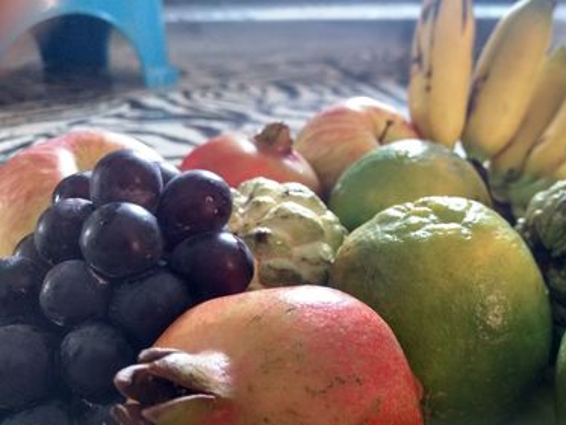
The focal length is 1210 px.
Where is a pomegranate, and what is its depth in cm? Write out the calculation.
Location: (255, 158)
Endpoints: (189, 153), (309, 164)
Span in pixels = sqrt((309 - 189)^2 + (164 - 153)^2) = 121 px
Physical span ≈ 5.9 cm
Depth = focal length * physical span / span in pixels = 1210 * 5.9 / 121 = 59.0 cm
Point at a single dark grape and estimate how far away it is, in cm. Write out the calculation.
Location: (121, 239)
Endpoints: (80, 241), (162, 239)
Span in pixels = sqrt((162 - 80)^2 + (241 - 239)^2) = 82 px
Physical span ≈ 2.8 cm
Depth = focal length * physical span / span in pixels = 1210 * 2.8 / 82 = 41.3 cm
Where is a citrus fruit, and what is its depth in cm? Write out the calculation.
Location: (403, 180)
Endpoints: (330, 195), (472, 167)
Span in pixels = sqrt((472 - 330)^2 + (195 - 167)^2) = 145 px
Physical span ≈ 6.6 cm
Depth = focal length * physical span / span in pixels = 1210 * 6.6 / 145 = 55.1 cm
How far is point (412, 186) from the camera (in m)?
0.542
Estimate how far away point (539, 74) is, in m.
0.720
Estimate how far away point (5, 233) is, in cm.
53.4
